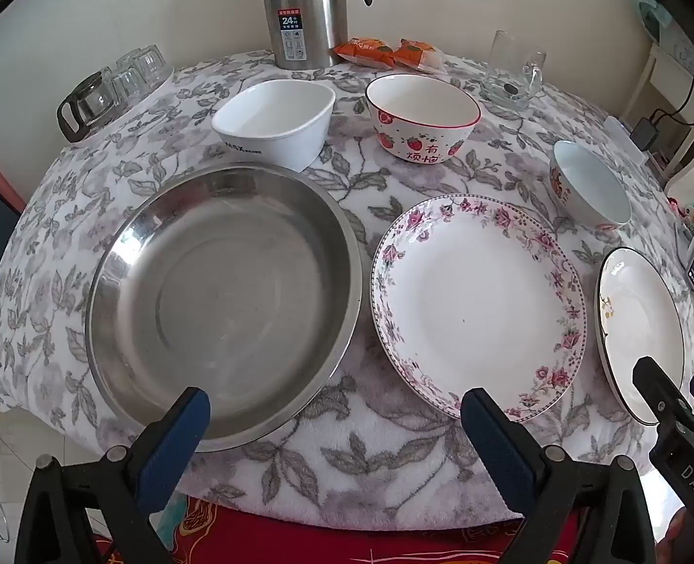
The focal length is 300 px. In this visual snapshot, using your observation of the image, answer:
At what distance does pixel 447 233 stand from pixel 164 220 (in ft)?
0.85

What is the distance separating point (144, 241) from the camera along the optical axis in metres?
0.23

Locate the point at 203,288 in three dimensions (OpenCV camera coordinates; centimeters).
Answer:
(-11.8, 0.4, 22.5)

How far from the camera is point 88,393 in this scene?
0.18 m

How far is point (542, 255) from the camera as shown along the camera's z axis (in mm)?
219

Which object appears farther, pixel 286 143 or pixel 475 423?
pixel 286 143

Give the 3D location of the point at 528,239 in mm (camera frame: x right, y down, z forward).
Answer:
(159, -40, 224)

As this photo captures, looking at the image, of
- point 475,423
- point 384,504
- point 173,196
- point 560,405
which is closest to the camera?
point 475,423

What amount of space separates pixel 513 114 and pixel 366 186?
0.27 m

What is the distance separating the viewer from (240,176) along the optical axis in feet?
0.80

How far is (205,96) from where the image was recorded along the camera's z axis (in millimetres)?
372

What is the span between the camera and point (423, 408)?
0.18 metres

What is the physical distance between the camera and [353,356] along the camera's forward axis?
20.1 centimetres

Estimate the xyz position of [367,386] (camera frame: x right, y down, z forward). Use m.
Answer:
(0.014, 0.070, 0.191)

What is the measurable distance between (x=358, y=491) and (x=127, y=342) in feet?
0.73

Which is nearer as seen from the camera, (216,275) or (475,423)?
(475,423)

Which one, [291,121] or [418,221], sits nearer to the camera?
[418,221]

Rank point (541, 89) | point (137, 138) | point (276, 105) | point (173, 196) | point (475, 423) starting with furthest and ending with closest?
1. point (541, 89)
2. point (137, 138)
3. point (276, 105)
4. point (173, 196)
5. point (475, 423)

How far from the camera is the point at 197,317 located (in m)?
0.21

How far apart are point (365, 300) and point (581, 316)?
17.8cm

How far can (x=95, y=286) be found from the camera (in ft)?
0.63

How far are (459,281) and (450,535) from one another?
0.633ft

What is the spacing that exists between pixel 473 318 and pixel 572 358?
8.9 centimetres
